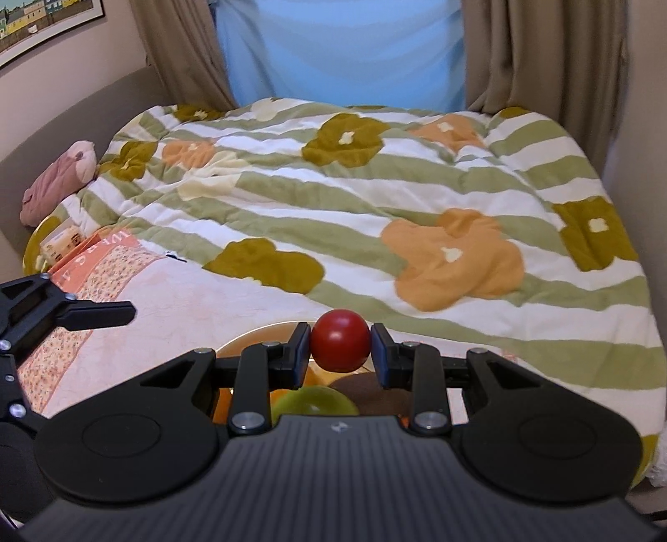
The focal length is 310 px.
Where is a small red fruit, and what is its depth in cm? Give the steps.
Position in the image: (341, 335)
Endpoints: (340, 309), (340, 372)
Apparent size = 372 - 309 = 63 px
Physical size ≈ 2.8 cm
Distance = focal length · physical size / apparent size = 310 · 2.8 / 63 = 13.8 cm
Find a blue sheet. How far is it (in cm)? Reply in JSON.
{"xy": [397, 53], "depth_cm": 107.3}
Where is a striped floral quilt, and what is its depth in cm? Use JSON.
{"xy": [475, 228], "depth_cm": 57.4}
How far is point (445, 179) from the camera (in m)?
0.648
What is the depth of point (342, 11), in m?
1.001
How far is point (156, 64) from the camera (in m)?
1.225
